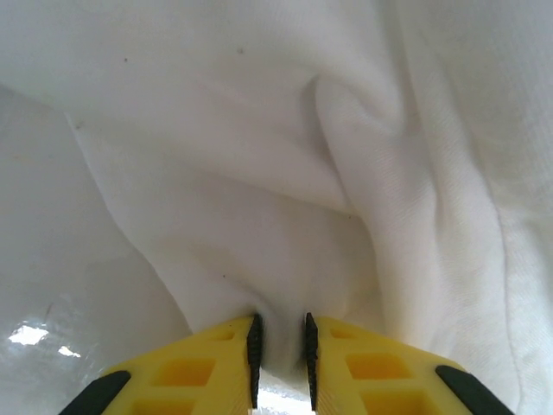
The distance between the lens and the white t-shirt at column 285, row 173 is 8.9 cm.
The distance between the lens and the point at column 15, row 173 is 7.8 cm.
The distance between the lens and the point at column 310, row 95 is 8.5 cm.
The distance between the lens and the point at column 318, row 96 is 8.4 cm.
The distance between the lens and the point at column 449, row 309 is 9.2 cm.
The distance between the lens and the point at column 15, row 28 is 7.5 cm.
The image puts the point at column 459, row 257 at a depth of 8.9 cm.
